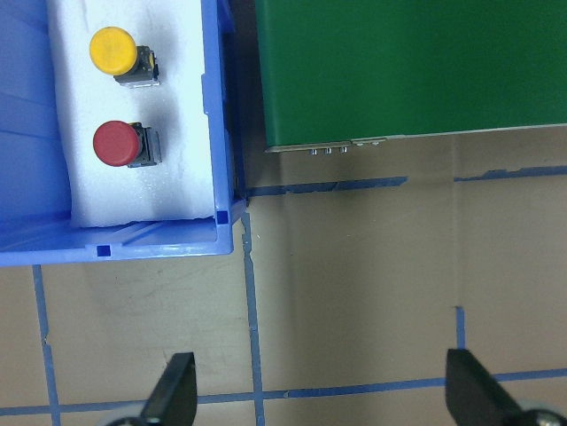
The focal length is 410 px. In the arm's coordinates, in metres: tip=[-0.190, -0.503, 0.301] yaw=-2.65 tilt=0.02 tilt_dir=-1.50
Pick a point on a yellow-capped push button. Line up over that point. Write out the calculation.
Yellow-capped push button: at (112, 49)
Spot straight below the gripper: (295, 241)
Gap right in the picture ≈ -0.153 m
Gap up in the picture ≈ 0.180 m
Picture right, in the arm's axes = (cos(yaw), sin(yaw)) = (cos(-2.65), sin(-2.65)) = (-0.882, -0.472)
Picture up, in the arm's axes = (-sin(yaw), cos(yaw)) = (0.472, -0.882)
Move = gap right · picture right + gap up · picture up = -0.153 · (-0.882, -0.472) + 0.180 · (0.472, -0.882) = (0.220, -0.087) m
New position = tip + move = (-0.190, -0.503) + (0.220, -0.087) = (0.030, -0.590) m
Distance to move = √(0.220² + (-0.087)²) = 0.237 m
Lined up before the move (within 0.02 m)? 0.237 ≥ 0.02, so no
